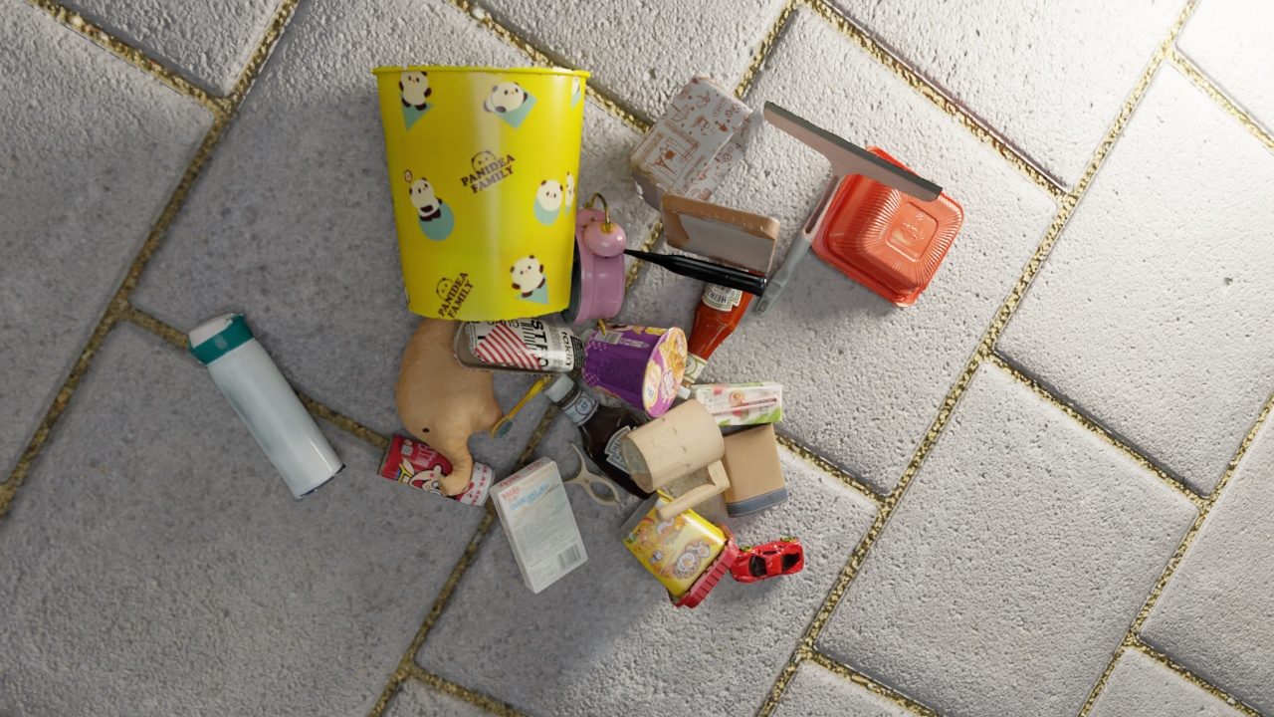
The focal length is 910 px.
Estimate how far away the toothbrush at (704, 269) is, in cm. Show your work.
Edges: (623, 250), (766, 286)
True size across the line of sight ≈ 18.1 cm
Size in the image = √((766 − 623)² + (286 − 250)²) = 147 px
Distance = focal length × true size / size in the image = 910 × 18.1 / 147 = 112.0 cm
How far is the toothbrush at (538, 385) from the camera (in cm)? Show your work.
Edges: (582, 346), (499, 438)
True size across the line of sight ≈ 15.2 cm
Size in the image = √((582 − 499)² + (438 − 346)²) = 124 px
Distance = focal length × true size / size in the image = 910 × 15.2 / 124 = 111.5 cm
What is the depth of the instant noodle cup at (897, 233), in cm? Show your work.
Edges: (832, 197), (941, 262)
True size across the line of sight ≈ 16.6 cm
Size in the image = √((941 − 832)² + (262 − 197)²) = 127 px
Distance = focal length × true size / size in the image = 910 × 16.6 / 127 = 118.9 cm
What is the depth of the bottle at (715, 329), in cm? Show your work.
Edges: (730, 288), (683, 398)
True size across the line of sight ≈ 15.2 cm
Size in the image = √((730 − 683)² + (398 − 288)²) = 120 px
Distance = focal length × true size / size in the image = 910 × 15.2 / 120 = 115.3 cm
